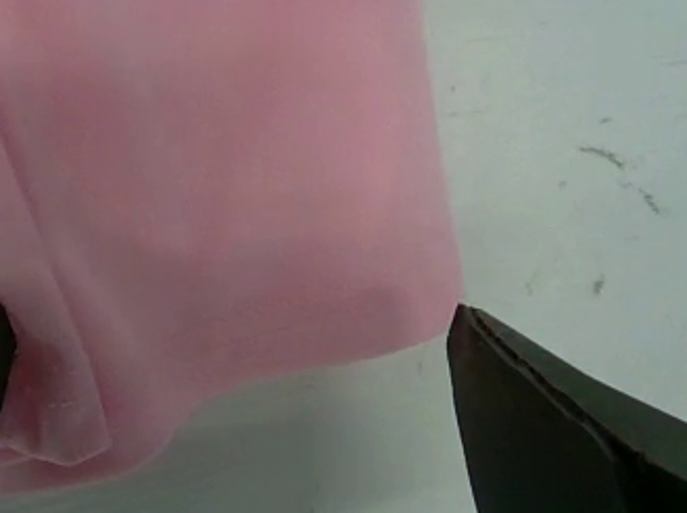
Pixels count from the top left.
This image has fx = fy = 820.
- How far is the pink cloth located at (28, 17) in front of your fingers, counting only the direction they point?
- 4.3 centimetres
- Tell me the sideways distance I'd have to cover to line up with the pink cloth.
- Left: 3.7 centimetres
